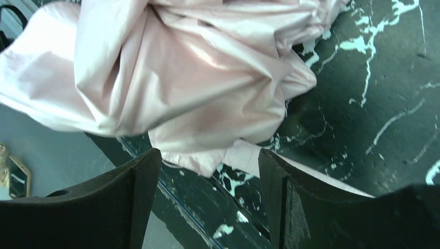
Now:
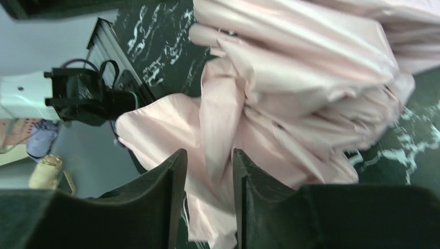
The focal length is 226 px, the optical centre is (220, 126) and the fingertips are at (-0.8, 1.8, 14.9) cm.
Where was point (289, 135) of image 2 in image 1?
[223, 33]
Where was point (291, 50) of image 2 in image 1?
out of view
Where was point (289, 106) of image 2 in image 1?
out of view
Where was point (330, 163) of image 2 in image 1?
[280, 59]
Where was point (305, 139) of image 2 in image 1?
[242, 34]
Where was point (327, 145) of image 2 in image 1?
[269, 33]
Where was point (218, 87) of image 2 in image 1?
out of view
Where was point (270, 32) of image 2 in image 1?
out of view
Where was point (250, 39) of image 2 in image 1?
out of view
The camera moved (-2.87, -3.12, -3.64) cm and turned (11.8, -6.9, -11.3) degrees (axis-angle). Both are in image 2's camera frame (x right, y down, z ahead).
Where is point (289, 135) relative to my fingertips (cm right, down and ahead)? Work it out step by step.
In image 1: (223, 33)
Lens distortion: small
Corrected for the turn = (223, 33) rotated by (-11.8, 6.9, 11.3) degrees = (262, 88)
Disparity in y = 88 - 135 = -47 px
Pixels from centre = 88 - 126 = -38 px
Depth = (focal length * move down - pixels from centre * move ahead) / disparity = (226 * (-3.12) - (-38) * (-3.64)) / (-47) = (-705.12 - 138.32) / (-47) = -843.44 / (-47) = 17.9 cm
Right of the camera = (x - centre x) * depth / focal length = (289 - 220) * 17.9 / 226 = 5.5 cm
Down from the camera = (y - centre y) * depth / focal length = (135 - 126) * 17.9 / 226 = 0.7 cm
From the fingertips = (right, down, depth) - fingertips = (5.5, 0.7, 17.9) - (-0.8, 1.8, 14.9) = (6.3, -1.1, 3.0) cm
Between the fingers? no
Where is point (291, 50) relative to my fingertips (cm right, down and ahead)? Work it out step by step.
In image 1: out of view, so can't triangulate
Estimated depth ~ 13.8 cm
Right of the camera = (x - centre x) * depth / focal length = (291 - 220) * 13.8 / 226 = 4.3 cm
Down from the camera = (y - centre y) * depth / focal length = (50 - 126) * 13.8 / 226 = -4.6 cm
From the fingertips = (right, down, depth) - fingertips = (4.3, -4.6, 13.8) - (-0.8, 1.8, 14.9) = (5.1, -6.4, -1.1) cm
Between the fingers? no
